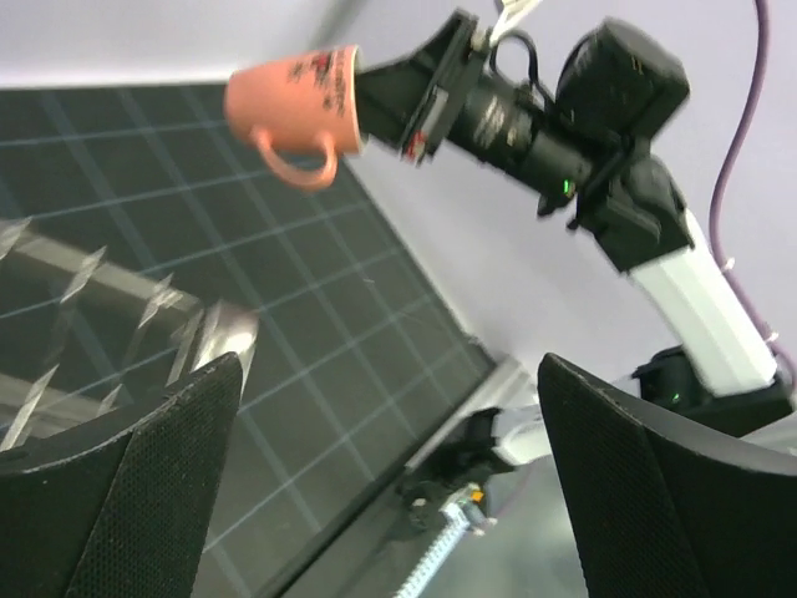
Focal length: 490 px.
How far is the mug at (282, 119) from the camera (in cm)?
33.8
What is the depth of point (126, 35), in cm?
69.2
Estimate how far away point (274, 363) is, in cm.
67.6
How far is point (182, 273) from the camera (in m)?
0.66
